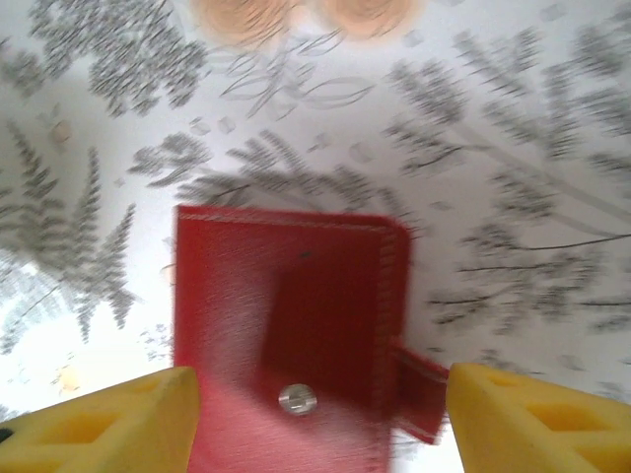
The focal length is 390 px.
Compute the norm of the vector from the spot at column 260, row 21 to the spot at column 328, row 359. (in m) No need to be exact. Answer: Looks like 0.11 metres.
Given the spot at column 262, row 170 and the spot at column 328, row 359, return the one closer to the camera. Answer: The spot at column 328, row 359 is in front.
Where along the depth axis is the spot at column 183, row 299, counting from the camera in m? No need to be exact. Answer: Close to 0.12 metres.
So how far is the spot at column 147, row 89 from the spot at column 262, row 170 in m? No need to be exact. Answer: Just about 0.05 metres.
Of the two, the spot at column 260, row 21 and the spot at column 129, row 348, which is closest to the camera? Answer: Closer: the spot at column 260, row 21
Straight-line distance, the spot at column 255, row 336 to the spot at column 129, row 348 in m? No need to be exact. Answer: Close to 0.07 metres.
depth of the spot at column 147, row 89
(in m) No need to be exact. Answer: That's 0.14 metres.
